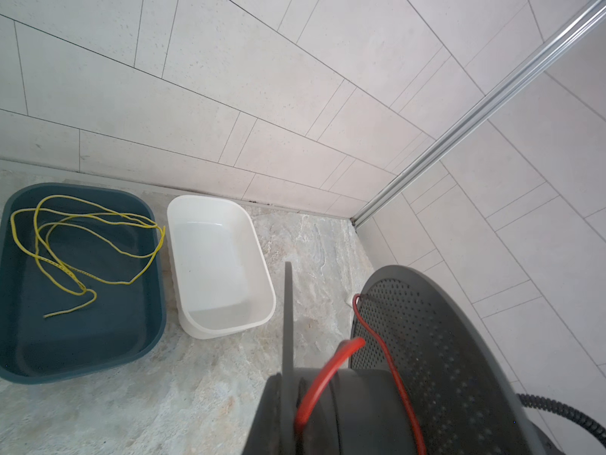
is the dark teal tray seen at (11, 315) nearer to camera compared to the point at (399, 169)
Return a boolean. true
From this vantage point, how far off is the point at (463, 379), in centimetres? 8.9 centimetres
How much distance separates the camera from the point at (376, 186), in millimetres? 849 millimetres
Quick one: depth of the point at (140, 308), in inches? 14.0 inches
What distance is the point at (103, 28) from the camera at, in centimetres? 32.1 centimetres
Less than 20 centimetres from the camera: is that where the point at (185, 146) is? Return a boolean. false
